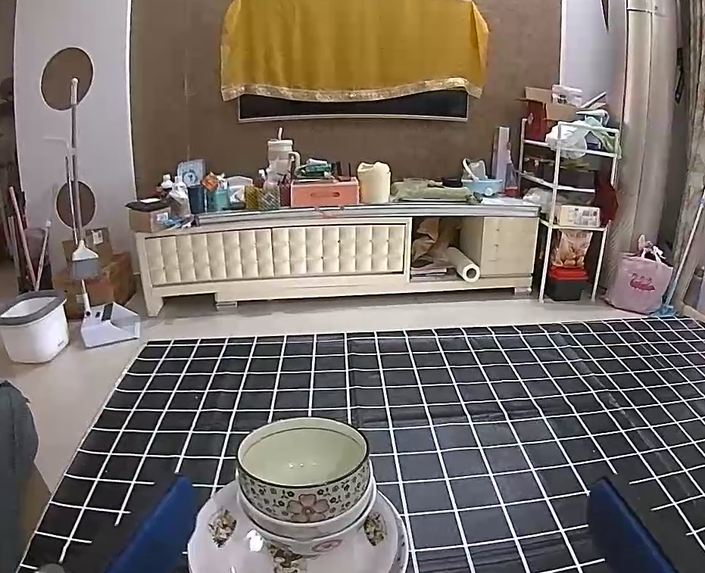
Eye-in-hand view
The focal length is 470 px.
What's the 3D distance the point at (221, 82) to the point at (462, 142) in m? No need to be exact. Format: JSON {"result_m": 1.1}
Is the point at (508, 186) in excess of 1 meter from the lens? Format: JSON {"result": true}
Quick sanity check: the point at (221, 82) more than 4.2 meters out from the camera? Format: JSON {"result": false}
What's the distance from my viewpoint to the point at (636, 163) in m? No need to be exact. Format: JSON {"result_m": 1.8}
